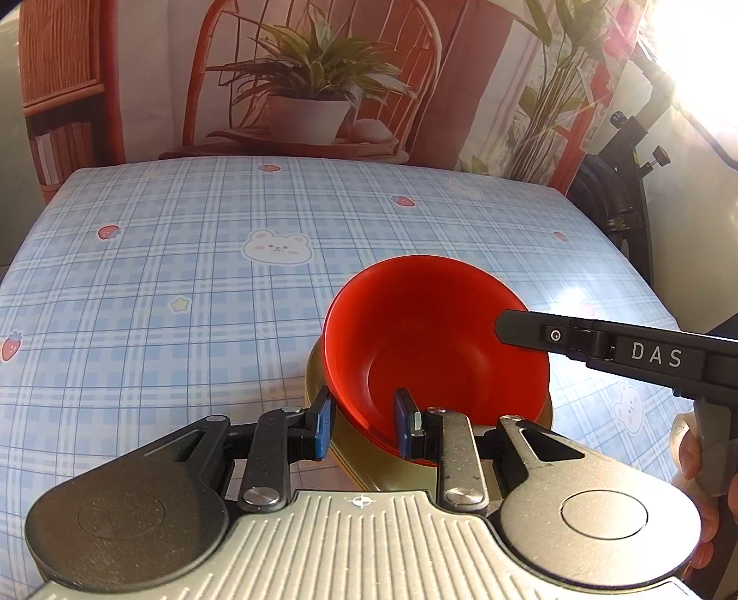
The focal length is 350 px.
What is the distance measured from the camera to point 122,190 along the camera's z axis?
0.305 metres

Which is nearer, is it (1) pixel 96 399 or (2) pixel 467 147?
(1) pixel 96 399

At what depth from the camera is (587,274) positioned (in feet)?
1.276

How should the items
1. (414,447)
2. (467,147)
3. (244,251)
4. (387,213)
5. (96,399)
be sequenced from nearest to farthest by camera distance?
1. (414,447)
2. (96,399)
3. (244,251)
4. (387,213)
5. (467,147)

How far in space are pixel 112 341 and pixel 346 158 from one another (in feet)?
1.525

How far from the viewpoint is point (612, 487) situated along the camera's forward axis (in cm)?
5.3

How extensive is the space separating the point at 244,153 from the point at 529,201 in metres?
0.462

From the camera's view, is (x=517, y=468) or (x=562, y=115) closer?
(x=517, y=468)

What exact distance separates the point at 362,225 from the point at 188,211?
0.582 ft

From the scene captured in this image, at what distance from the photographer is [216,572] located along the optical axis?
0.039 m

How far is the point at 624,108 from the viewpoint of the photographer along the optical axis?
57.1cm

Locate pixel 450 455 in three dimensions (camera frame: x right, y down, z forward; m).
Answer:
(0.021, 0.034, 0.077)

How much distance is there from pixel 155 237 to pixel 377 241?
0.695ft

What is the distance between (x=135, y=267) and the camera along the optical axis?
0.241 meters

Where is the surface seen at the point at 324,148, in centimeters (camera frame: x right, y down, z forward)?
(-6.3, -26.7, 51.0)

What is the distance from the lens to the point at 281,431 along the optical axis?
0.088m

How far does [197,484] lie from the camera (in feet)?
0.196

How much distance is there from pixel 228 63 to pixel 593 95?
2.372 ft

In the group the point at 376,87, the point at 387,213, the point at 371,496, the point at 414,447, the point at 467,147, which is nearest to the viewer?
the point at 371,496

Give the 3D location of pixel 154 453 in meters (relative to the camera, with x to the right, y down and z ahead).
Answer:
(-0.052, 0.035, 0.069)

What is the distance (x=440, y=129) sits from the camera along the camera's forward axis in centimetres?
54.4

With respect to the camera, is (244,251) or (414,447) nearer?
(414,447)

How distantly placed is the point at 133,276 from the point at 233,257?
89 millimetres
